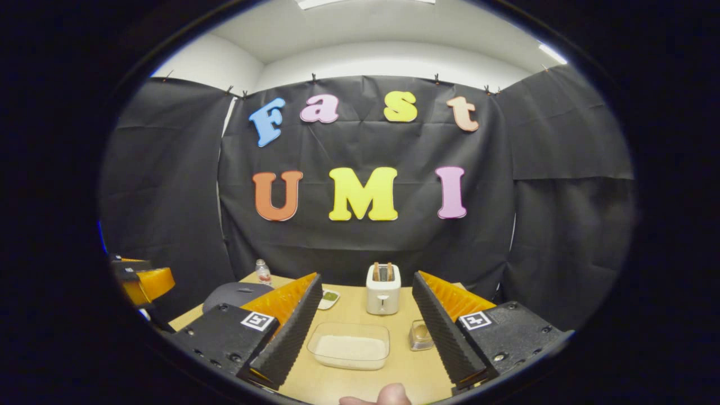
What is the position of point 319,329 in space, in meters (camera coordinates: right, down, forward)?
(-0.148, 0.500, 0.492)

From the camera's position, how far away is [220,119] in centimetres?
77.4

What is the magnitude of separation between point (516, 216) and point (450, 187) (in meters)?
0.514

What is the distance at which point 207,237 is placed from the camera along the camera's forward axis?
0.778m

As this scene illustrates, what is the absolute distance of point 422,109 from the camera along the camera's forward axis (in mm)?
933

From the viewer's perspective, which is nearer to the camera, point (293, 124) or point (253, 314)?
point (253, 314)

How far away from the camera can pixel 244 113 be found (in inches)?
33.77

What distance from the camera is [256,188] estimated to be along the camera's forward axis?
3.055 feet

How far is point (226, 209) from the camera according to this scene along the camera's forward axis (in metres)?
0.893

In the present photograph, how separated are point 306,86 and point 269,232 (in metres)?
1.101

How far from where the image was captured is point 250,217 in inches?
36.67

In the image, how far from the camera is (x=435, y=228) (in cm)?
91.3

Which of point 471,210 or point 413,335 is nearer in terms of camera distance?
point 413,335

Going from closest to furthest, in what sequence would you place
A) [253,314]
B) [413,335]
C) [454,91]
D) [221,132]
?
[253,314], [413,335], [221,132], [454,91]

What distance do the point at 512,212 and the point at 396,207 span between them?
29.72 inches

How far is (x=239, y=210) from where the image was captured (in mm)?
904

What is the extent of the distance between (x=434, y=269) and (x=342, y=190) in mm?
717

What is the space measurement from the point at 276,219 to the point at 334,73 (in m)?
1.252

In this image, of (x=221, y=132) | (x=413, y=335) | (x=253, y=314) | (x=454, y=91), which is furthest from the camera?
(x=454, y=91)

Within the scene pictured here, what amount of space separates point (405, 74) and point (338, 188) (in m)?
1.099

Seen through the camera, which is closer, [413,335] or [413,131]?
[413,335]

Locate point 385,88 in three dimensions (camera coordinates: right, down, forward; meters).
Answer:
(0.155, -0.854, 0.933)

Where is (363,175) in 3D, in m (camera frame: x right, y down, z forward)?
(0.012, -0.181, 0.961)
